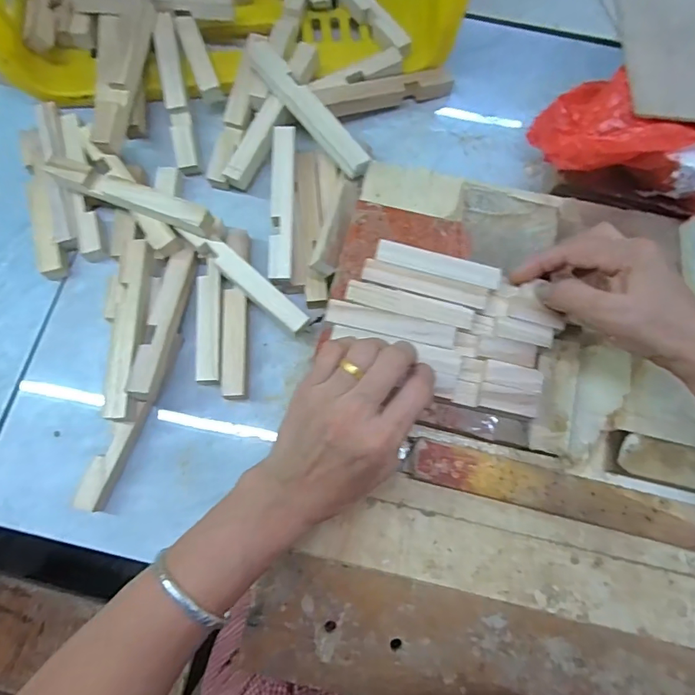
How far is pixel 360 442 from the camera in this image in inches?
10.60

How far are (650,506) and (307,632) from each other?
25.6 cm

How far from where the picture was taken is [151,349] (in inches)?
14.57

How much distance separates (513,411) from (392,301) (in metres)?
0.115

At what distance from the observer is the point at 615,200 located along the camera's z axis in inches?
16.17

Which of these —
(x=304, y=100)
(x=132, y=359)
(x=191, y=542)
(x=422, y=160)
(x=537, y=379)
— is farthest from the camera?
(x=422, y=160)

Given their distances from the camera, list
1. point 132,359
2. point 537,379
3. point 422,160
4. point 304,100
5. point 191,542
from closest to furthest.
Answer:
point 191,542 < point 537,379 < point 132,359 < point 304,100 < point 422,160

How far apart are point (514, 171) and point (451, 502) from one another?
323 mm

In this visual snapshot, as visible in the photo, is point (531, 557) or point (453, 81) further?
point (453, 81)

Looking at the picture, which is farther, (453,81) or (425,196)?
(453,81)

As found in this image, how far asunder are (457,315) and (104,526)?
31.7cm

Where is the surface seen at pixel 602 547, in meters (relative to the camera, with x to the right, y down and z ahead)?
(0.181, 0.142, 0.333)

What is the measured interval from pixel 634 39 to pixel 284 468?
409 millimetres

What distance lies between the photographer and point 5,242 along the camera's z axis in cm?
43.3

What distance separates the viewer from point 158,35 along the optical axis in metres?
0.445

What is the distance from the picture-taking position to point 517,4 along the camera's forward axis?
510 millimetres

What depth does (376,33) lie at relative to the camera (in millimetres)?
481

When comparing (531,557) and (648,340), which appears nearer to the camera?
(648,340)

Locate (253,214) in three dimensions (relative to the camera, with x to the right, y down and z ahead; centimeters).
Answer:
(-9.0, -12.8, 45.2)

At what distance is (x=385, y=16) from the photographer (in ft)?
1.539

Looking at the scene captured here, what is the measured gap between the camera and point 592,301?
11.63 inches

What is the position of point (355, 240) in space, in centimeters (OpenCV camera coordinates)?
(0.7, -8.5, 37.4)

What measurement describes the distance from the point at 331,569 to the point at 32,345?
12.41 inches
